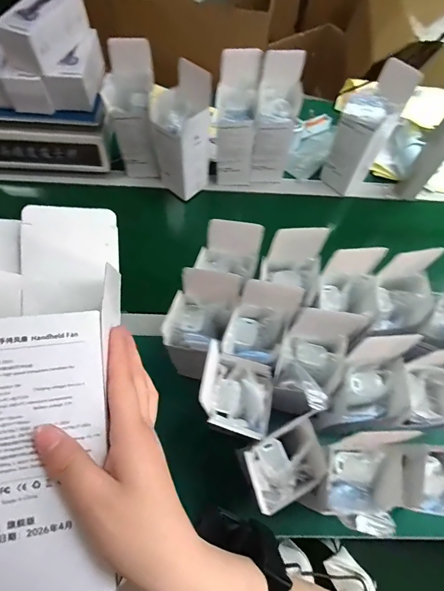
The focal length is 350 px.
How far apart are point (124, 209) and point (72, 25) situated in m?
0.378

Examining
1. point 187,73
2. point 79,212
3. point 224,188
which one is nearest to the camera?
point 79,212

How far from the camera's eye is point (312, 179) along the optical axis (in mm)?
802

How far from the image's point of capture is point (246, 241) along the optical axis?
461 millimetres

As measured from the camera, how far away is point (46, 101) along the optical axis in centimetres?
67.6

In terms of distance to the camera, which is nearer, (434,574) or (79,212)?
(79,212)

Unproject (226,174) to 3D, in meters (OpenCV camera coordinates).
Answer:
(0.009, -0.262, 0.749)

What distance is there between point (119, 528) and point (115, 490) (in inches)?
0.78

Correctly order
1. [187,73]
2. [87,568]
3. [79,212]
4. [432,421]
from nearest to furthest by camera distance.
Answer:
[87,568]
[79,212]
[432,421]
[187,73]

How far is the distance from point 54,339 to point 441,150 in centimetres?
75.6

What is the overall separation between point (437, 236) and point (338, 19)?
4.050 ft

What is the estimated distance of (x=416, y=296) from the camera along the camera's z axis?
0.481 m

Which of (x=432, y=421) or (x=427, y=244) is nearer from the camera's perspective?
(x=432, y=421)

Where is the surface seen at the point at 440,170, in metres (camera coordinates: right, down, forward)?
(0.520, -0.298, 0.823)

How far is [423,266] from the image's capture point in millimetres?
462

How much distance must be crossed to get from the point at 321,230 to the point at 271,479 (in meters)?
0.313

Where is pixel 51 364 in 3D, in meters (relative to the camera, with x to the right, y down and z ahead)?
(-0.098, 0.040, 0.201)

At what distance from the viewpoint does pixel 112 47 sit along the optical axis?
59.1 cm

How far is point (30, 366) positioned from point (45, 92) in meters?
0.674

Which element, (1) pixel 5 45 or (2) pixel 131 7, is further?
(2) pixel 131 7

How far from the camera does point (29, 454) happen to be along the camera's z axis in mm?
194

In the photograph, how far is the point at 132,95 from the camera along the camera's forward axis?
2.102 feet

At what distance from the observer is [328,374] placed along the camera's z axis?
443 mm
